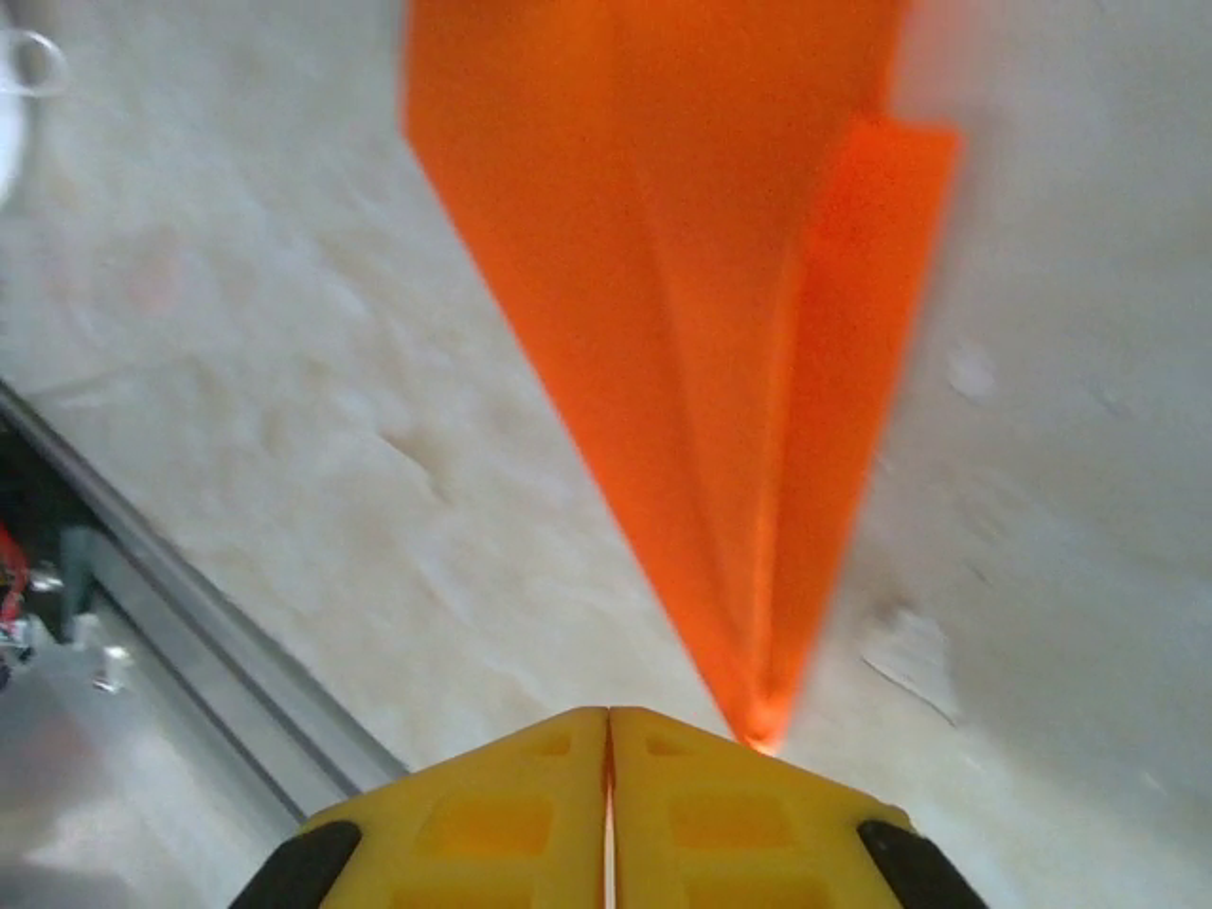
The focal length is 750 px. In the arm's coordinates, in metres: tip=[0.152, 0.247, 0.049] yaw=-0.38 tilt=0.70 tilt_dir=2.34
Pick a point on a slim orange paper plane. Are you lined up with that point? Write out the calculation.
Slim orange paper plane: at (695, 213)
Where the gripper would land, going straight down: (759, 634)
Offset right in the image ≈ -0.013 m
Offset up in the image ≈ 0.069 m
Image right, in the arm's axes = (cos(yaw), sin(yaw)) = (cos(-0.38), sin(-0.38)) = (0.929, -0.371)
Image up, in the arm's axes = (-sin(yaw), cos(yaw)) = (0.371, 0.929)
Move = offset right × image right + offset up × image up = -0.013 × (0.929, -0.371) + 0.069 × (0.371, 0.929) = (0.014, 0.069) m
Target = tip + move = (0.152, 0.247) + (0.014, 0.069) = (0.166, 0.316) m
Distance to move = √(0.014² + 0.069²) = 0.070 m
Lined up (within 0.02 m)? 0.070 ≥ 0.02, so no
